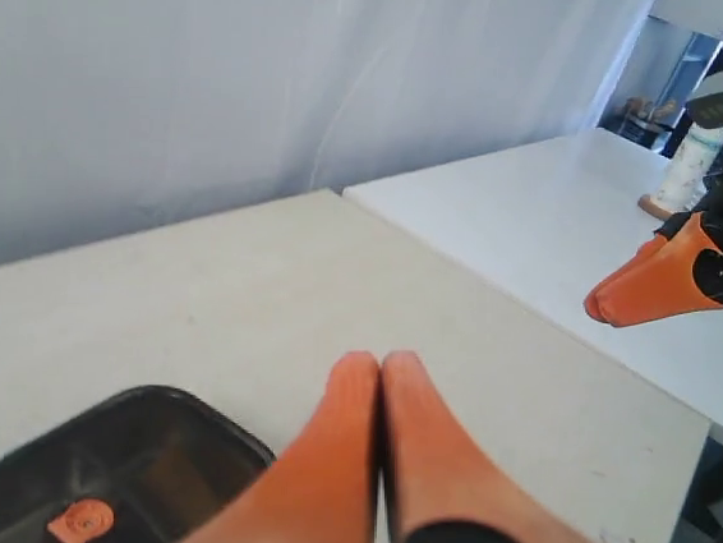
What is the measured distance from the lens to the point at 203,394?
630mm

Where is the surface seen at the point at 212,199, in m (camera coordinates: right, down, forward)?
(-0.238, -0.115, 1.006)

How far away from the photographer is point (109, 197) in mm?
855

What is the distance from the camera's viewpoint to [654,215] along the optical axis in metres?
1.554

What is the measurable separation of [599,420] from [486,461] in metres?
0.771

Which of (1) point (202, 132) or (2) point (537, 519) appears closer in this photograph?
(2) point (537, 519)

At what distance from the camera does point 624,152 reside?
2064 millimetres

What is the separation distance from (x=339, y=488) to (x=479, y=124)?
62.60 inches

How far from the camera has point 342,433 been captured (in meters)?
0.087

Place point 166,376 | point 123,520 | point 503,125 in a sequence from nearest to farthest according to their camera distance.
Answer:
point 123,520, point 166,376, point 503,125

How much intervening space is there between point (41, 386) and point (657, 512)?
62.1 cm

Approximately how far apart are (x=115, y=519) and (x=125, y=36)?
557 mm

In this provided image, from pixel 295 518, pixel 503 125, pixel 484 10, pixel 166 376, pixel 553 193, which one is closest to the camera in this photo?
pixel 295 518

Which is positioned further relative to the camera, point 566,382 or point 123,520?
point 566,382

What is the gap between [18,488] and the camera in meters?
0.415

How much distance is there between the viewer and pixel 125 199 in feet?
2.879

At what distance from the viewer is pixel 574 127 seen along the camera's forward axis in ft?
7.015

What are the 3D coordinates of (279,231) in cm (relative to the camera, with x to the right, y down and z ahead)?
(-12.4, -6.0, 94.2)

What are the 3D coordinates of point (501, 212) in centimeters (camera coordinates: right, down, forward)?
(28.3, -11.9, 126.1)

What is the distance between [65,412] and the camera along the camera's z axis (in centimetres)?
56.8

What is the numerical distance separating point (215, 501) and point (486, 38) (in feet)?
3.947

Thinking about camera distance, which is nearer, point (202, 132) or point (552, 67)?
point (202, 132)

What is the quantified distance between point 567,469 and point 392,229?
1.629ft
